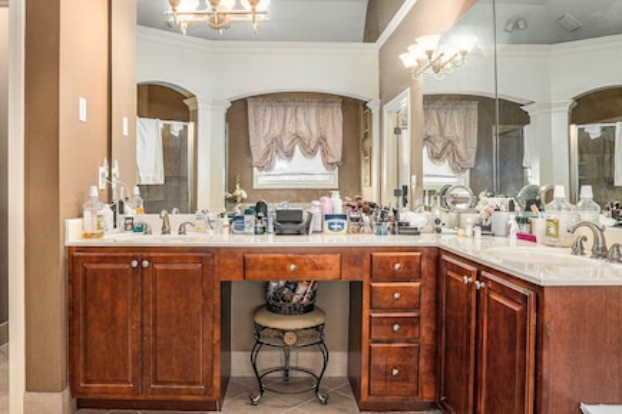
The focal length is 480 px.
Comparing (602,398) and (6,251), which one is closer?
(602,398)

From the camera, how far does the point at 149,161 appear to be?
2.85 metres

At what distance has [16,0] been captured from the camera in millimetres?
2211

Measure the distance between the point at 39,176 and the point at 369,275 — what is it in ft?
5.47

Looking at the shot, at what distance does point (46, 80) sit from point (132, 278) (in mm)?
1035

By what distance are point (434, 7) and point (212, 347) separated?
7.60 feet

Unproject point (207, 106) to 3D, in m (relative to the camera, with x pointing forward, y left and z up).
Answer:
(2.87, 0.63, 0.61)

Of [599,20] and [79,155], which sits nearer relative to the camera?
[599,20]

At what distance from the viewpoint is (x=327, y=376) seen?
294cm

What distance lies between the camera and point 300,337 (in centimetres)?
293

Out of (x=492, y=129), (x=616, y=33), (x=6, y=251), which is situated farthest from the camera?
(x=6, y=251)

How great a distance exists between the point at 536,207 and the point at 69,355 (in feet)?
7.92

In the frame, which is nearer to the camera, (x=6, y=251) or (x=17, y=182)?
(x=17, y=182)

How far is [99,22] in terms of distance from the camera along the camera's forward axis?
104 inches

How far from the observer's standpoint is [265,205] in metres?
2.80

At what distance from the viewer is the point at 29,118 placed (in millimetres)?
2238

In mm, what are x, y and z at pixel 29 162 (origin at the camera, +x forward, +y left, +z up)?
(2252, 1353, 215)

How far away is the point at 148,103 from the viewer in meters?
2.84

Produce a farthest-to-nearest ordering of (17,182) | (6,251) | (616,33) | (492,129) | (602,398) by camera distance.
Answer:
(6,251) > (492,129) > (17,182) > (616,33) > (602,398)

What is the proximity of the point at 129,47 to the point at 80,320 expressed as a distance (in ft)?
5.15

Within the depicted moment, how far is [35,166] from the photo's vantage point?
88.7 inches

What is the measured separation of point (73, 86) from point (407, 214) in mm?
1949

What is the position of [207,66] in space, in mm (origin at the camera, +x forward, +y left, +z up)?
(2875, 638, 861)
